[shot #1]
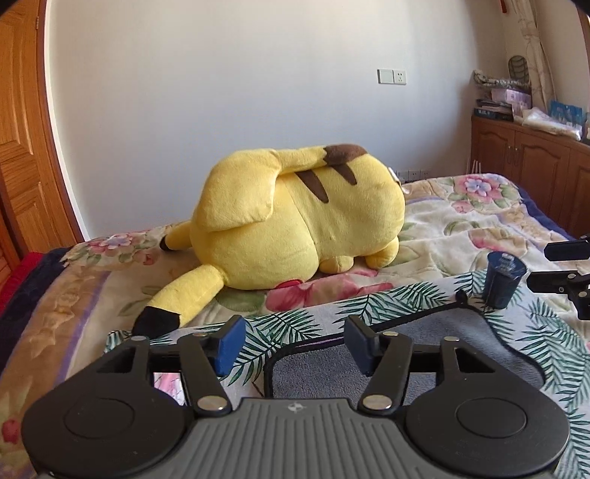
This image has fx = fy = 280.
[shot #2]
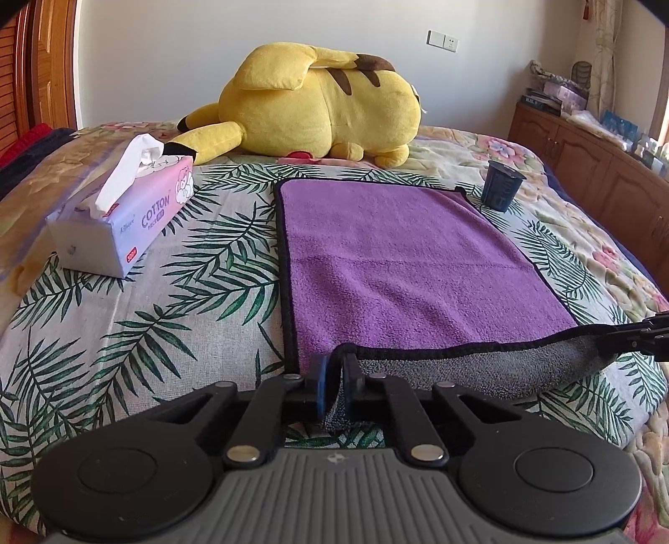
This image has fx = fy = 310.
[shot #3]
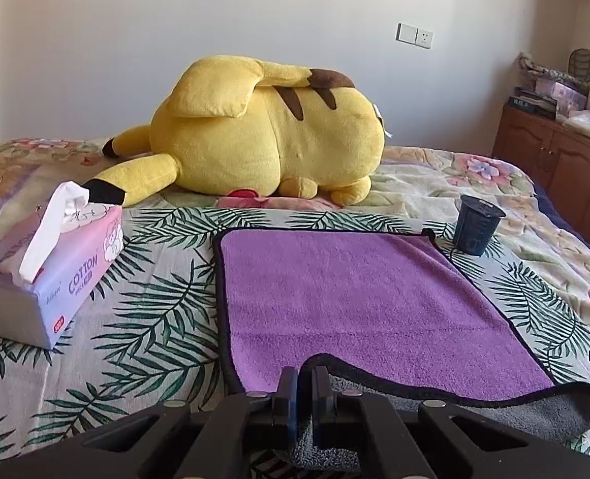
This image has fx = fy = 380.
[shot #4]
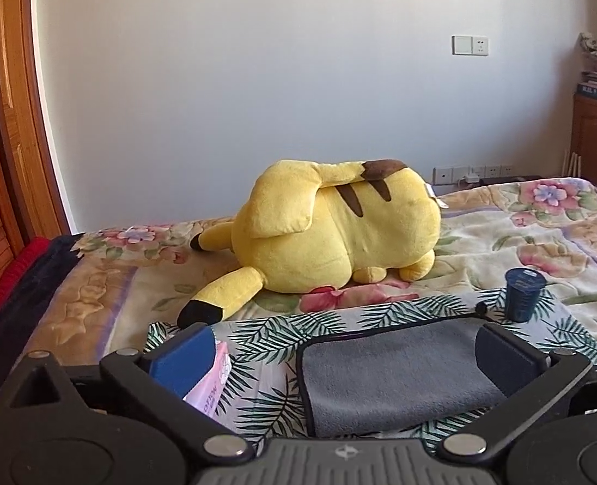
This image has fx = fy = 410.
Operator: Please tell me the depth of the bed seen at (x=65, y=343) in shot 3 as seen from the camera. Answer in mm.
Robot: About 229 mm
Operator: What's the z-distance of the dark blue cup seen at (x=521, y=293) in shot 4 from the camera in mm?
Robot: About 500 mm
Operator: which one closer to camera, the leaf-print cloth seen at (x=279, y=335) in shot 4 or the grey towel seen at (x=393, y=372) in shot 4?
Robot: The grey towel
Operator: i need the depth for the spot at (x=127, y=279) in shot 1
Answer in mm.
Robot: About 474 mm
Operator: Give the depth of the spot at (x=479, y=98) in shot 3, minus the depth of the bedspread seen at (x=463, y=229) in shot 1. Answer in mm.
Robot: 989 mm
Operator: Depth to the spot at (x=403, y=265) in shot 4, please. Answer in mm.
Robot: About 698 mm
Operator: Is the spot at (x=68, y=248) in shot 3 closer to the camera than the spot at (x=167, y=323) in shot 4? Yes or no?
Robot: Yes
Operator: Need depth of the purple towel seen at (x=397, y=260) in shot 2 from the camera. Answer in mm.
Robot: About 258 mm
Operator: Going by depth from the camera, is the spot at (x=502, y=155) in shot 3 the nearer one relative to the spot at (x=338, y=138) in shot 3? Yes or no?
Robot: No
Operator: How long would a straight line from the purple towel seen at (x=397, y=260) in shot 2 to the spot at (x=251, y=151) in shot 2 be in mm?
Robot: About 335 mm
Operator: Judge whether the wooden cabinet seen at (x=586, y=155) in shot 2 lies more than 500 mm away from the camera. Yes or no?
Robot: Yes
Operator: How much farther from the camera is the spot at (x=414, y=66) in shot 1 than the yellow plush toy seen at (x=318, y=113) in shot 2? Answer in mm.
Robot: 724 mm
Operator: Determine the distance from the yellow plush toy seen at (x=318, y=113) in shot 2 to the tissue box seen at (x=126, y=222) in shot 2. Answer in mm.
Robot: About 374 mm
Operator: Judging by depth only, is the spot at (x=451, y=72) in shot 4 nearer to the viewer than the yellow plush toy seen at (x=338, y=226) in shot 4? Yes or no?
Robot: No
